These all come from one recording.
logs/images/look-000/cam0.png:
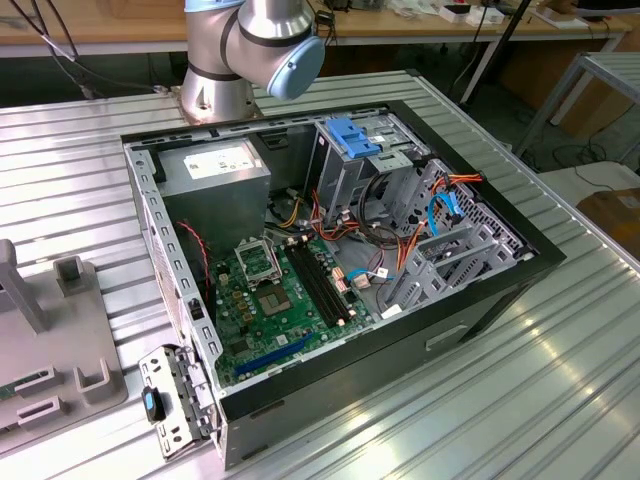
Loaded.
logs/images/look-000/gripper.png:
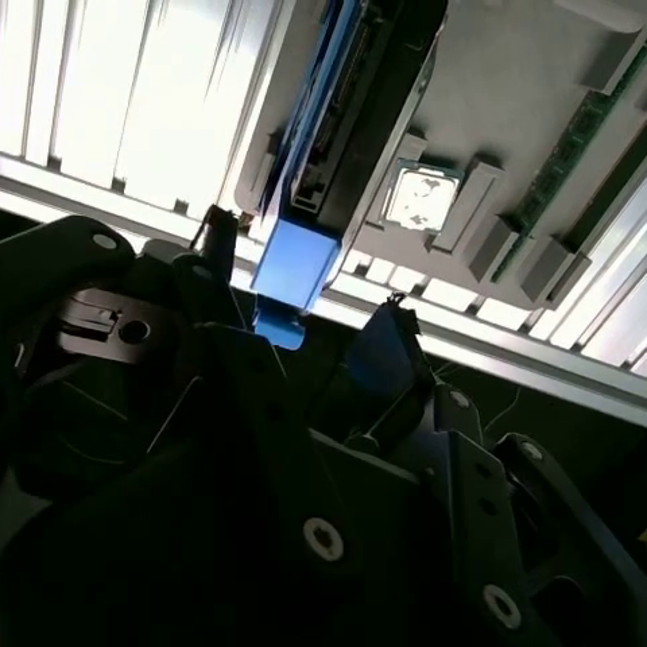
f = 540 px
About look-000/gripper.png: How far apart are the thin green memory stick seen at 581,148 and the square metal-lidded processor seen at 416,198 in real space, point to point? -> 8.1 cm
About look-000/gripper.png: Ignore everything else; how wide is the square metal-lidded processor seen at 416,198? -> 3.4 cm
